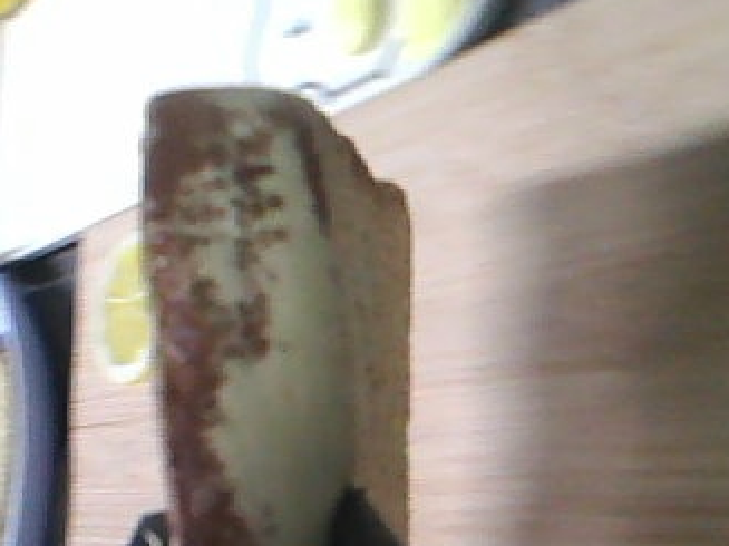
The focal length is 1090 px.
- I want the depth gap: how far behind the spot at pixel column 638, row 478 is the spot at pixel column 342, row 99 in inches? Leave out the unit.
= 4.5
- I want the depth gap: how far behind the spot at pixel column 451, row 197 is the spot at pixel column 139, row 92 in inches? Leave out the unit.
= 6.9
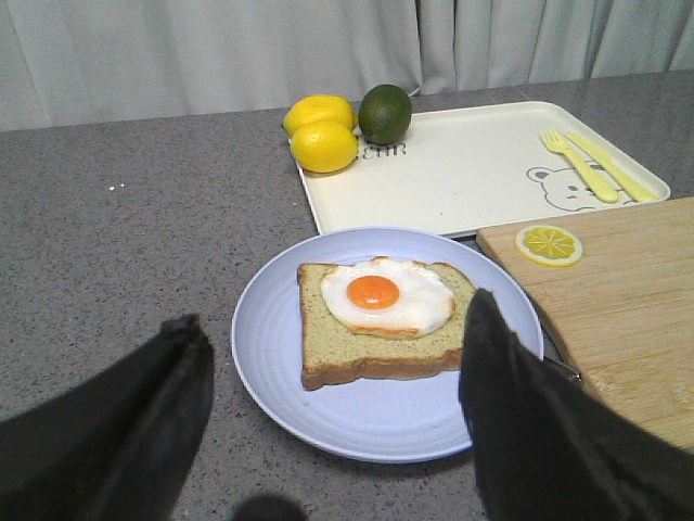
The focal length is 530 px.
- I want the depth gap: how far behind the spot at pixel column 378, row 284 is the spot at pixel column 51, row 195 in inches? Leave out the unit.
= 7.1
